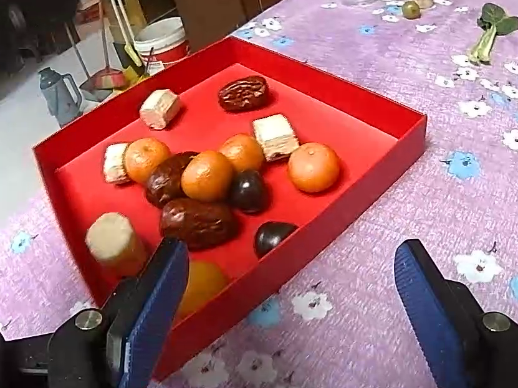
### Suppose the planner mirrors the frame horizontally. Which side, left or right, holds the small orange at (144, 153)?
Right.

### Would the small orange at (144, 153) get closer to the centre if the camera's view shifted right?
No.

